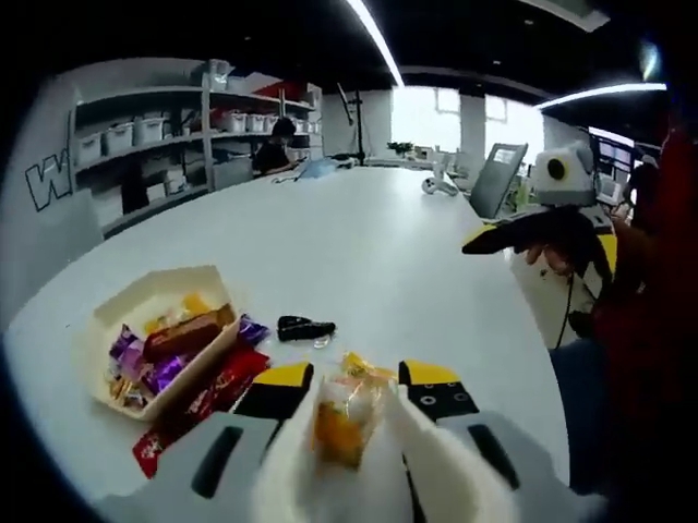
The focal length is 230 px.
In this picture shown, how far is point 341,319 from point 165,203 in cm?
226.5

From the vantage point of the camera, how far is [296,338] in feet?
0.598

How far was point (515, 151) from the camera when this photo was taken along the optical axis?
68.1 cm

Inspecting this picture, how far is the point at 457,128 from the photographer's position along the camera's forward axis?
4.290 meters

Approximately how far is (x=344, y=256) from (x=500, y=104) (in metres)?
6.013

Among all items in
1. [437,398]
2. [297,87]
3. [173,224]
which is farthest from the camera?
[297,87]

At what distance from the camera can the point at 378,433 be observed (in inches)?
4.52

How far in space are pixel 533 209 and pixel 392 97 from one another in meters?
5.736

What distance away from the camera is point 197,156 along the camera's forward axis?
2185mm

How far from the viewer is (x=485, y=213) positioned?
805mm

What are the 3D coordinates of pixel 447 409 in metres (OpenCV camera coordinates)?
(0.032, 0.049, 0.061)

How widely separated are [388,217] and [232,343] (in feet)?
1.337

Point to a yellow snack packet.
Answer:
(345, 409)

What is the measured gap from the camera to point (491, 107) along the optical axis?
371.2 cm

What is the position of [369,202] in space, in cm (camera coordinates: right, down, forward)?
(4.4, -16.5, 61.4)

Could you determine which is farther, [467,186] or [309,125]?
[467,186]

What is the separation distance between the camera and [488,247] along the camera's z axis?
0.691 feet

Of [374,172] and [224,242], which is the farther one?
[374,172]
